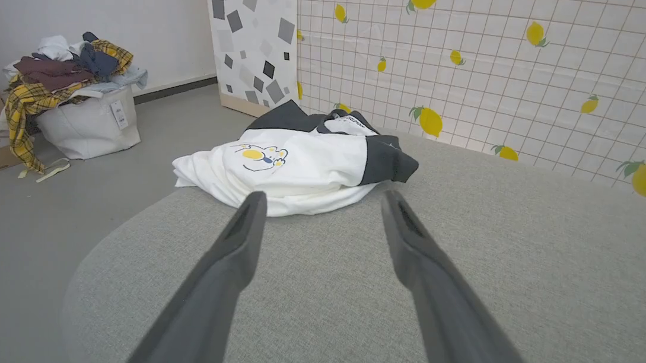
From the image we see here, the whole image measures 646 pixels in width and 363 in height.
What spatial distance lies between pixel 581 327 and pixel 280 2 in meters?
1.203

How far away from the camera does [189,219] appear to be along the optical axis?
324mm

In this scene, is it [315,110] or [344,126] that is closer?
[344,126]

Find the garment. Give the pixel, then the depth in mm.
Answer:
[296, 159], 338 mm

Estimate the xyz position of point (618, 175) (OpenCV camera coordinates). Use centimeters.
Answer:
(76.3, -1.6, 75.5)

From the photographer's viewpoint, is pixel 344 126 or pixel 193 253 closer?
pixel 193 253

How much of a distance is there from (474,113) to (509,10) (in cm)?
27.5

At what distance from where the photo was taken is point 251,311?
0.768 feet

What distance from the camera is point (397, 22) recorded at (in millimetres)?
892

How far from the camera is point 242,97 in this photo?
141.7 cm

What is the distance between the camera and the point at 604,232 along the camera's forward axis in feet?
1.030

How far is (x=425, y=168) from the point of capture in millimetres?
421

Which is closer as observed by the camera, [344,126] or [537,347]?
[537,347]

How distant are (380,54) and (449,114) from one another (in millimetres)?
296

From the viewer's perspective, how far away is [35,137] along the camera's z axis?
110.9 centimetres

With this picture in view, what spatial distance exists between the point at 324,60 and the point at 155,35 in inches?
39.85

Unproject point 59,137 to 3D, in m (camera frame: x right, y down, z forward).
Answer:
(-0.968, -0.162, 1.011)

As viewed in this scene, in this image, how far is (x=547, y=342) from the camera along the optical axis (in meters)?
0.214
